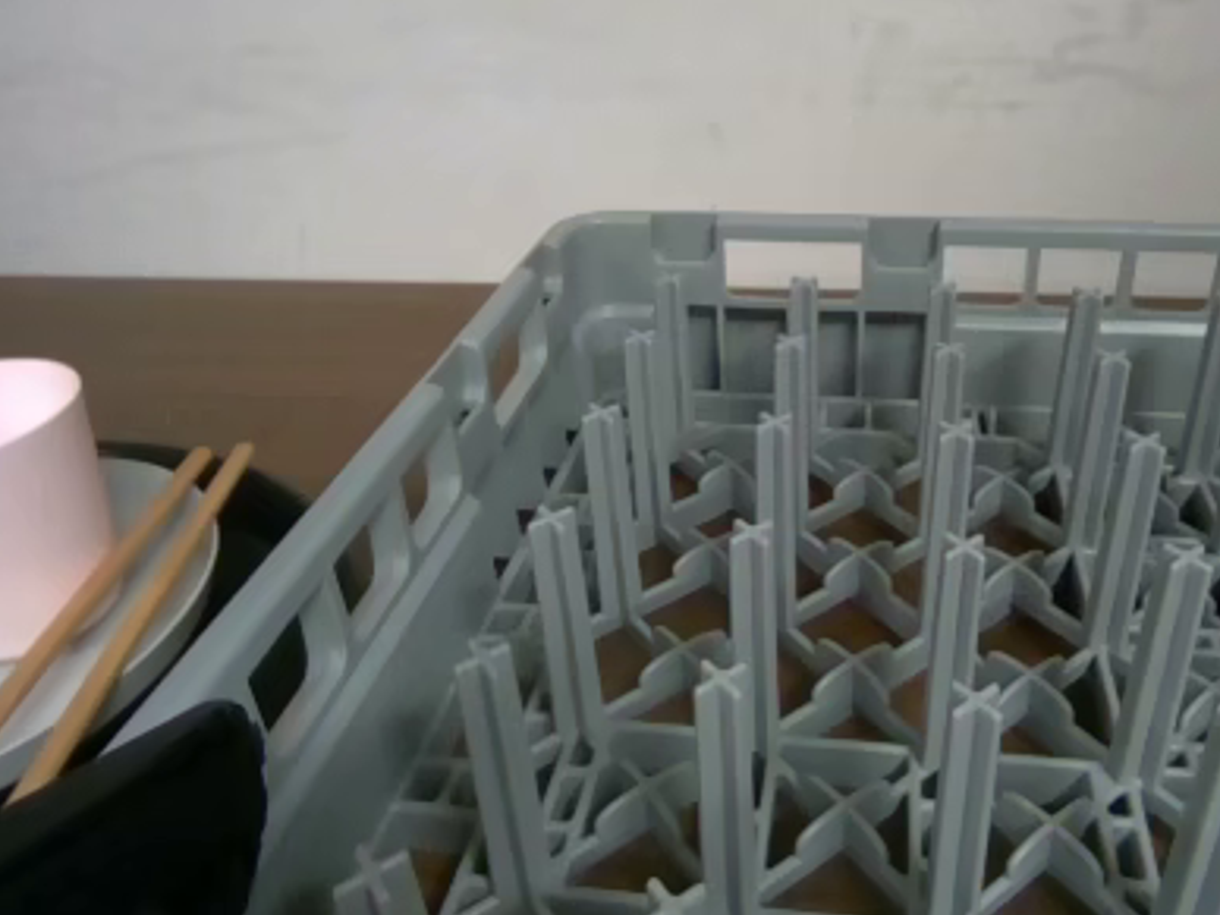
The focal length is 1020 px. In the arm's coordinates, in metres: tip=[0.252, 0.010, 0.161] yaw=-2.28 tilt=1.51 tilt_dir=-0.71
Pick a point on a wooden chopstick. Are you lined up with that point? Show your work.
Wooden chopstick: pixel (111, 570)
Spot straight below the gripper: below the image
Offset right in the image ≈ -0.221 m
Offset up in the image ≈ 0.206 m
Image right, in the arm's axes = (cos(yaw), sin(yaw)) = (cos(-2.28), sin(-2.28)) = (-0.651, -0.759)
Image up, in the arm's axes = (-sin(yaw), cos(yaw)) = (0.759, -0.651)
Move = offset right × image right + offset up × image up = -0.221 × (-0.651, -0.759) + 0.206 × (0.759, -0.651) = (0.300, 0.034) m
Goal = tip + move = (0.252, 0.010) + (0.300, 0.034) = (0.552, 0.044) m
Distance to move = √(0.300² + 0.034²) = 0.302 m
Lined up (within 0.02 m)? 0.302 ≥ 0.02, so no
